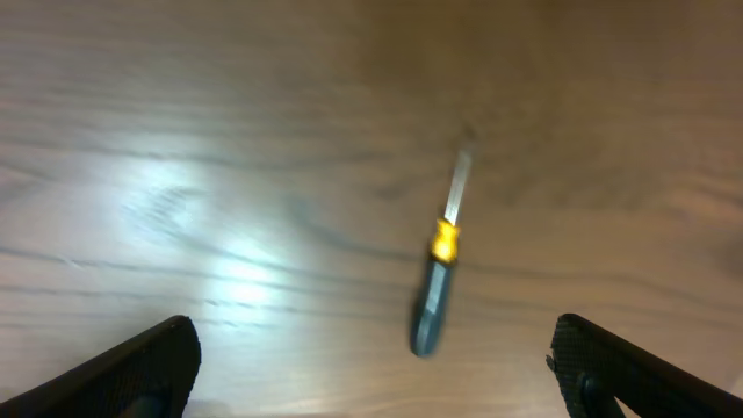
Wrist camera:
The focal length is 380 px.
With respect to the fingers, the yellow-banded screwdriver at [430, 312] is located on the right.
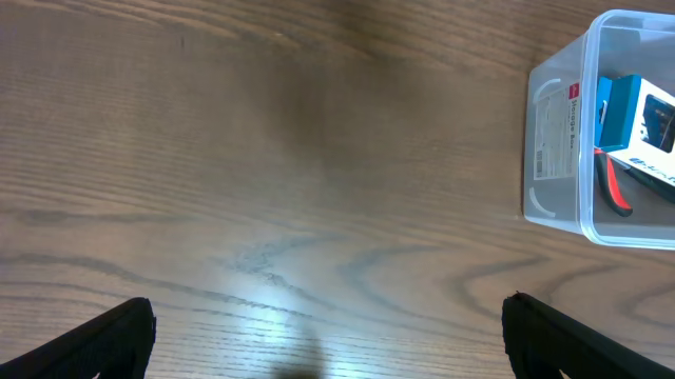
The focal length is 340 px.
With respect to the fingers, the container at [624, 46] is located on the right.
